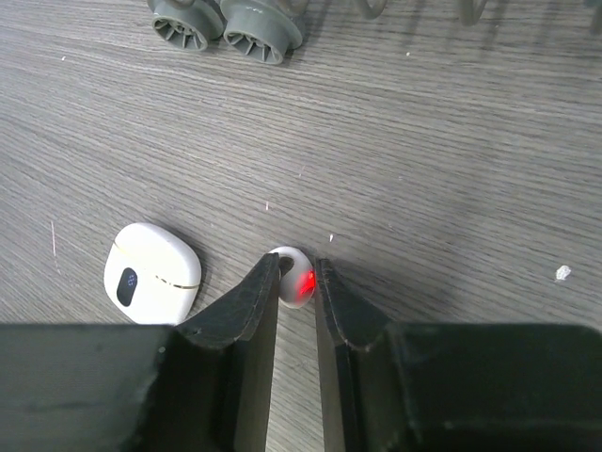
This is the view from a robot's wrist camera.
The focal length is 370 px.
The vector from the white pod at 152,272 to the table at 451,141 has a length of 0.137 metres.
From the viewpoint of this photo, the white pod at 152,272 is 0.167 metres away.
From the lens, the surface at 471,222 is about 0.128 metres away.
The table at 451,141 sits 0.133 metres from the camera.
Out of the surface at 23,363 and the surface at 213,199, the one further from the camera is the surface at 213,199.
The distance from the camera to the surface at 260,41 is 0.155 metres.
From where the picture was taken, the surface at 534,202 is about 0.120 metres away.
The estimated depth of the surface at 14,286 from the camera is 0.261 metres.
